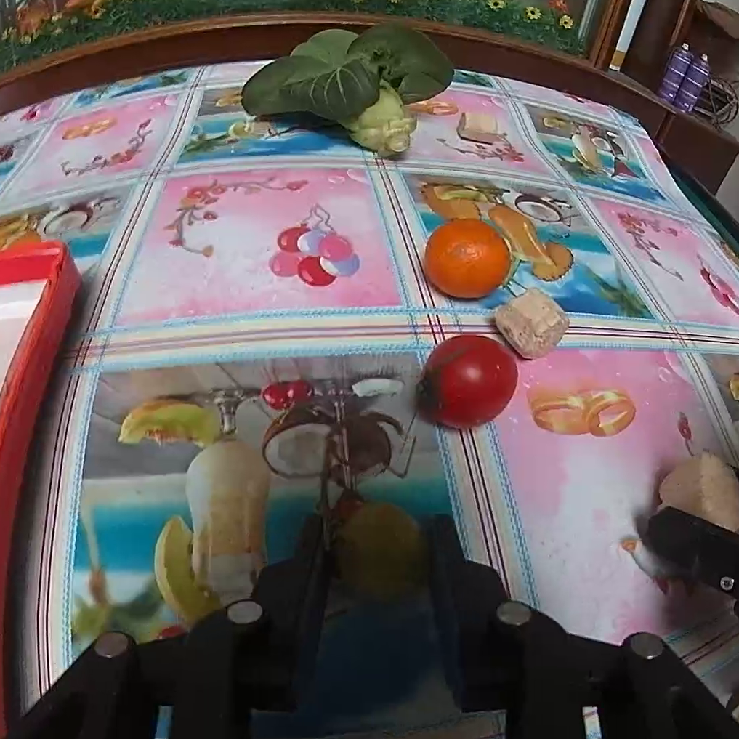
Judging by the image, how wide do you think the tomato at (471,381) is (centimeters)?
Around 2.9 centimeters, I'd say.
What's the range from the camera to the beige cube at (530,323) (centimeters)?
Close to 15.8 centimeters.
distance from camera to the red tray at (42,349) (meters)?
Close to 0.122 meters.
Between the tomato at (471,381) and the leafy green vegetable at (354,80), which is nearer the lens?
The tomato, I think.
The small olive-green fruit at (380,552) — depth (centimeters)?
10.2 centimeters.
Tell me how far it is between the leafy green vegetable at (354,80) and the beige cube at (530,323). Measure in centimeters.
About 19.6 centimeters, straight-line.
